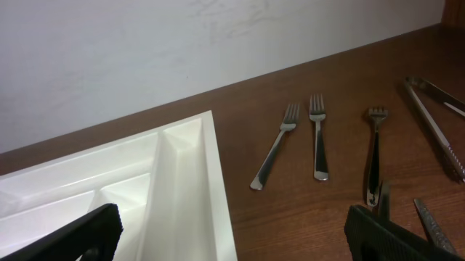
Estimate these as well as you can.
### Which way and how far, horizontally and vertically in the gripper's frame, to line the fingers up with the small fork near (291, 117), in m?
0.107 metres to the right, then 0.083 metres down

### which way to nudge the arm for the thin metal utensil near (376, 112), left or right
right

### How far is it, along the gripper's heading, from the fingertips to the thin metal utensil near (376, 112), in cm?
around 27.7 centimetres

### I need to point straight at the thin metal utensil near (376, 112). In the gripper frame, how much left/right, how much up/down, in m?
0.229 metres to the right, then 0.058 metres down

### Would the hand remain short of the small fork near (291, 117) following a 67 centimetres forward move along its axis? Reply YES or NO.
NO

